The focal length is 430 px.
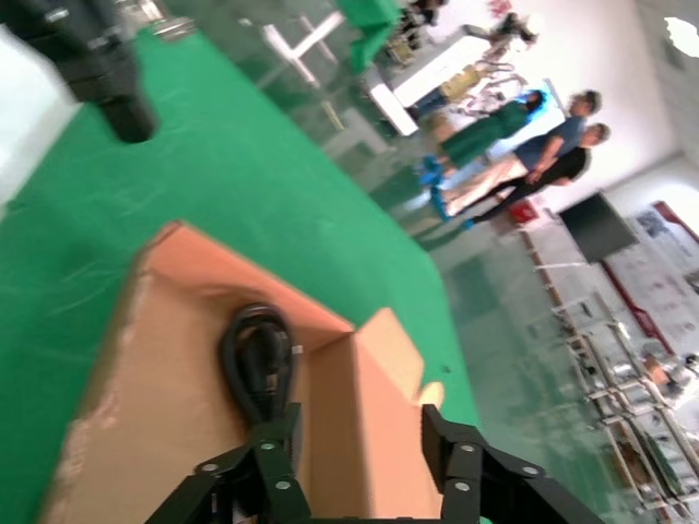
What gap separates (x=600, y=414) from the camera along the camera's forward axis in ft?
15.062

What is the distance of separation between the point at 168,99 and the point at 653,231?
6.797m

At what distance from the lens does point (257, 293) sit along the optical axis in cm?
31.5

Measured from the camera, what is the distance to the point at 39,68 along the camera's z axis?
0.301m

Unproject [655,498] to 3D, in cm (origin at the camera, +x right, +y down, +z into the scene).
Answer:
(273.3, 210.6, 380.2)

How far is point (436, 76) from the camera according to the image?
3.930m

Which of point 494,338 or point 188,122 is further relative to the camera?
point 494,338

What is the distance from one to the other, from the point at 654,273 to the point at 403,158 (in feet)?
12.416

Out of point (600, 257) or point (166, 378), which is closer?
point (166, 378)

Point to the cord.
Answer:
(257, 366)

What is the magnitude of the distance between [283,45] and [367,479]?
323.3cm

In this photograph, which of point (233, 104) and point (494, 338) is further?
point (494, 338)

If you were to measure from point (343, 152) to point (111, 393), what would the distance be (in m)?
2.975

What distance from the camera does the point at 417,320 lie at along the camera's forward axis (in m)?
0.610

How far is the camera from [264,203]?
1.447 feet

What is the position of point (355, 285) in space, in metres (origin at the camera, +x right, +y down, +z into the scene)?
(0.005, 0.026, 0.514)

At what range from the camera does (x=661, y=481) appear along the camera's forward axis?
3.801 m

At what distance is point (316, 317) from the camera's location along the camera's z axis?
0.344m
